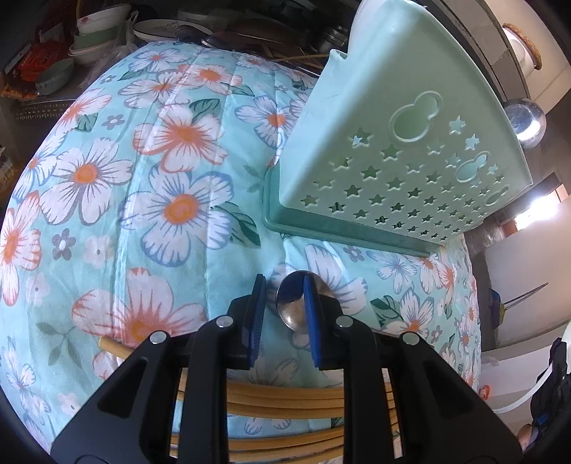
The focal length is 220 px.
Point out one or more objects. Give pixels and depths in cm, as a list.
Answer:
- floral cloth (171,214): 10.8 cm

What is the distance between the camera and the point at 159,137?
12.1cm

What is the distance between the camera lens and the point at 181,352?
0.06 metres

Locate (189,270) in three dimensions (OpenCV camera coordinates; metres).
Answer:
(-0.050, 0.022, 0.103)

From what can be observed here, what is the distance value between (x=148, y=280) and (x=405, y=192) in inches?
5.73

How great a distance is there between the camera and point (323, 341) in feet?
0.23

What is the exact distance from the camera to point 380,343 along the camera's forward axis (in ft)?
0.22

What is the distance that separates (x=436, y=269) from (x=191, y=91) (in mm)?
290

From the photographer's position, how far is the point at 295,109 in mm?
199

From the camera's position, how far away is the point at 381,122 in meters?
0.07

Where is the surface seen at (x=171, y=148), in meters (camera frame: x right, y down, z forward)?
(-0.076, -0.052, 0.123)

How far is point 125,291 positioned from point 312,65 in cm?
45.7

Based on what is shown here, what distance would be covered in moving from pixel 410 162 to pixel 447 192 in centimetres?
4.7

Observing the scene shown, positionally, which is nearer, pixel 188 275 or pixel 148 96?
pixel 188 275

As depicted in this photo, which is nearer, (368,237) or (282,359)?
(282,359)

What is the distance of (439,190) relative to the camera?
109mm

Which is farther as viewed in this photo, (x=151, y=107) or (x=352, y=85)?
(x=151, y=107)

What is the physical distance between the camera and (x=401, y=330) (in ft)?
0.45
